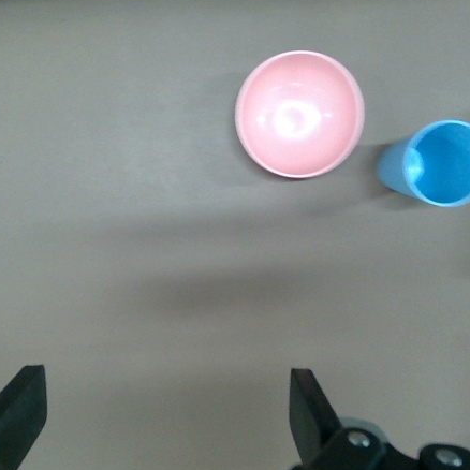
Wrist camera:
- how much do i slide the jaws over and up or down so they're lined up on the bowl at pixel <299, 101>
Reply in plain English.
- Roughly 13 cm right and 17 cm up.
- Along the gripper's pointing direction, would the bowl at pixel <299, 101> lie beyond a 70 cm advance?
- No
